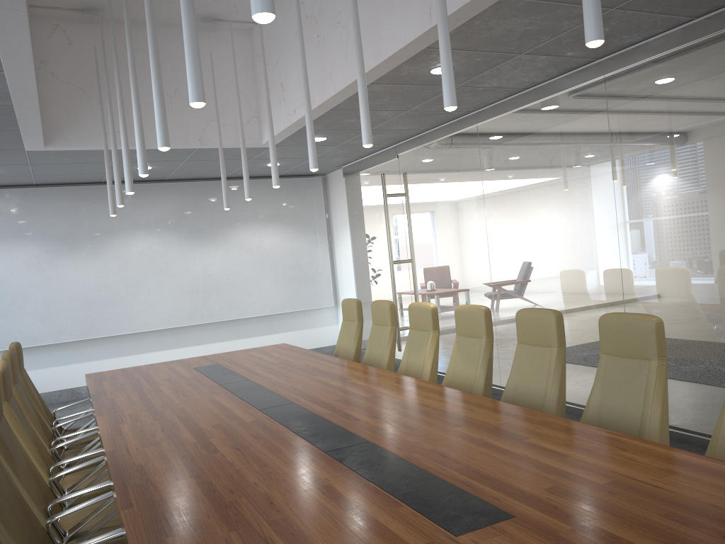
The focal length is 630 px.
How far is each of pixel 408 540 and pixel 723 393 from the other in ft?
13.2

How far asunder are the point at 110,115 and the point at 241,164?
12.0 ft

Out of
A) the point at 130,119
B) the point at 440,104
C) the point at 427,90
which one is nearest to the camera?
the point at 427,90

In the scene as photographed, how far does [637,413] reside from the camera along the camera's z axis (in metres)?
3.60

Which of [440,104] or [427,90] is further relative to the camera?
[440,104]

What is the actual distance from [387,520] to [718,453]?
1882 mm

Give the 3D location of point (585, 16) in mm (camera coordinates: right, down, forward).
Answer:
(860, -983, 2418)

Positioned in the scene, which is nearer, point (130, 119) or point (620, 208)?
point (620, 208)

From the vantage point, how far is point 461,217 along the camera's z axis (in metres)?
8.16

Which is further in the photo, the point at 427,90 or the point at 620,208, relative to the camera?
the point at 427,90

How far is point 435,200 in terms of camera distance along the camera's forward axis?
28.5ft

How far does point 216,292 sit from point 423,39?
7287mm

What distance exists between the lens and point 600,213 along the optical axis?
6089 millimetres

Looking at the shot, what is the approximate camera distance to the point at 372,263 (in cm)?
1061

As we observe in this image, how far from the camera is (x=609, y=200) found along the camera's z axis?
19.6 ft

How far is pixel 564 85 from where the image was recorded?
629 cm

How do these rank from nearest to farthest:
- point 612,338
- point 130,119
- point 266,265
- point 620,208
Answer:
point 612,338 → point 620,208 → point 130,119 → point 266,265

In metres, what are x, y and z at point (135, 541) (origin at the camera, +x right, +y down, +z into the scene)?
(-0.87, 1.04, 2.42)

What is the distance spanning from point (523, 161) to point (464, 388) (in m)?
3.04

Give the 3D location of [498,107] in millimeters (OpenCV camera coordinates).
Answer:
(1565, -1900, 7245)

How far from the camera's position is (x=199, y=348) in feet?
36.5

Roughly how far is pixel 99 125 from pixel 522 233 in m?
5.14

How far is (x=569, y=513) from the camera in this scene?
7.53 ft
